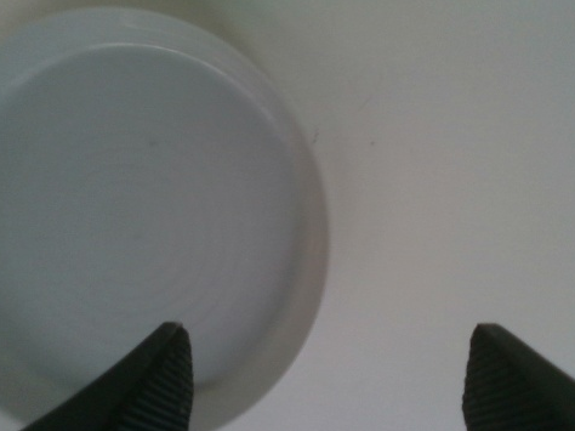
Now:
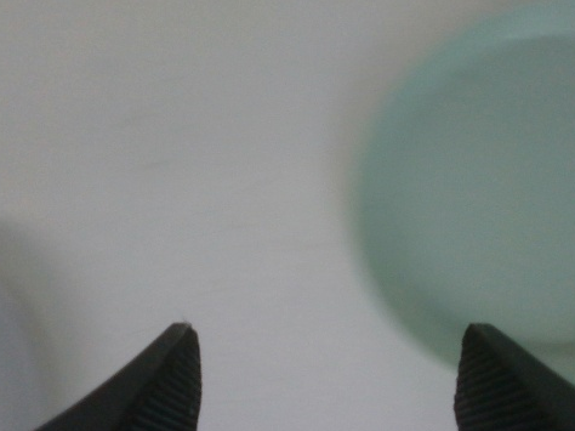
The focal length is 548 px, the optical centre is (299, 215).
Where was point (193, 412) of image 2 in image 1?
on the gripper
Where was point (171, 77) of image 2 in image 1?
out of view
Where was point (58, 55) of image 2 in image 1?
out of view
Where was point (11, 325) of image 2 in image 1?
out of view
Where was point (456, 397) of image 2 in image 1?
on the gripper
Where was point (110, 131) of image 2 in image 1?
out of view
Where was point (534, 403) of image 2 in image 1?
on the gripper
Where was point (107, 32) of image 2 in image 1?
out of view
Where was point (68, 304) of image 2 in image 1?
out of view
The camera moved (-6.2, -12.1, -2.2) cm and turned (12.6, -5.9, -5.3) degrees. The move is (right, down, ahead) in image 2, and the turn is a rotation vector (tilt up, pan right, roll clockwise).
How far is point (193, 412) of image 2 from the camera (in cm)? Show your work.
Same point in image 1: it moves with the camera, so can't triangulate
Depth ≈ 11.2 cm
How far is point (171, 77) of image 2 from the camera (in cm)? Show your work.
Same point in image 1: out of view, so can't triangulate
Depth ≈ 32.6 cm
